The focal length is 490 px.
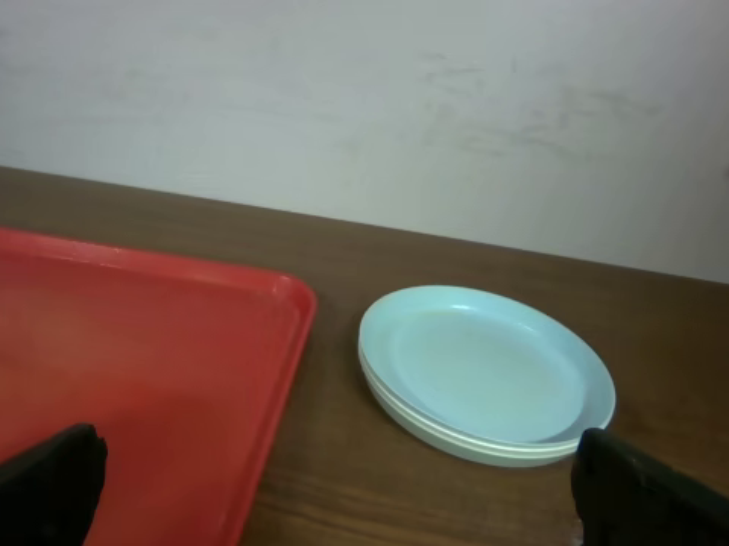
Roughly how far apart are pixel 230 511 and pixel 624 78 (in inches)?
21.62

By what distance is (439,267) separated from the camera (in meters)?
0.548

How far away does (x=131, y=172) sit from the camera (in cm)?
63.1

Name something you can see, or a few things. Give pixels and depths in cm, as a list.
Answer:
- table (343,261): 53.3 cm

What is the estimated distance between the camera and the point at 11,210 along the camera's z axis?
53.2 cm

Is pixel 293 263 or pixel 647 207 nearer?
pixel 293 263

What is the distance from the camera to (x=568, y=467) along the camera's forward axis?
1.067ft

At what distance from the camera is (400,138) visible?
57.9 centimetres

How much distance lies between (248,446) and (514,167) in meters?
0.438

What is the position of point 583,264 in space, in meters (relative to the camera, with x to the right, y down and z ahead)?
(0.264, -0.010, 0.610)

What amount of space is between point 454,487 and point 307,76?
0.455 m

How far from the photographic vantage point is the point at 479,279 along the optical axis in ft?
1.769

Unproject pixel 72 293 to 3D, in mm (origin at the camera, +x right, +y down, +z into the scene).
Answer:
(-254, 18, 412)

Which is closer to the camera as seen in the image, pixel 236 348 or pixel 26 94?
pixel 236 348

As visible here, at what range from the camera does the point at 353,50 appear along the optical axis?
1.776ft

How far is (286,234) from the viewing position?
571mm

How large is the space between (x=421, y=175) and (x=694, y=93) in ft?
0.959

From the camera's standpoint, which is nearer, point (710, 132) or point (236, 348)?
point (236, 348)
